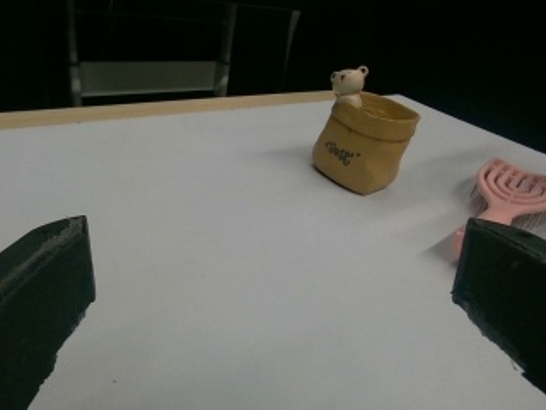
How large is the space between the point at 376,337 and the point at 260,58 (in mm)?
2110

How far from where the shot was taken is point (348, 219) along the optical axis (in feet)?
1.069

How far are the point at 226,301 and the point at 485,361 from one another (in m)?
0.156

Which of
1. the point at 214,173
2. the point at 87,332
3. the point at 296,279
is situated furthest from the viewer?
the point at 214,173

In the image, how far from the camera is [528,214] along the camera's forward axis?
354mm

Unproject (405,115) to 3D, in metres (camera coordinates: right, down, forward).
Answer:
(0.125, -0.086, 0.365)

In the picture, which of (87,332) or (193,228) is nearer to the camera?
(87,332)

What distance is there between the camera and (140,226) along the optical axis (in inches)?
10.20

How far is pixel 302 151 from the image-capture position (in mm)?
431

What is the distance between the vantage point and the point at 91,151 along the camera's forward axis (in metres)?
0.333

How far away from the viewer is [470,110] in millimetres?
1230

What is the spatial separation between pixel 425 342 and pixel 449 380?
24 millimetres

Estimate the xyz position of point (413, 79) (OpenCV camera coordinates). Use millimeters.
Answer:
(506, -456, 1388)

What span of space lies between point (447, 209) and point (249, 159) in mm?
203

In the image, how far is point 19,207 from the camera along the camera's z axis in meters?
0.247

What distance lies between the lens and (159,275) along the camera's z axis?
224mm

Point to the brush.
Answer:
(519, 192)

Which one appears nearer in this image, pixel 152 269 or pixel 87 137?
pixel 152 269

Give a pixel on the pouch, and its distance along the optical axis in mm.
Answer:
(364, 144), 340 mm
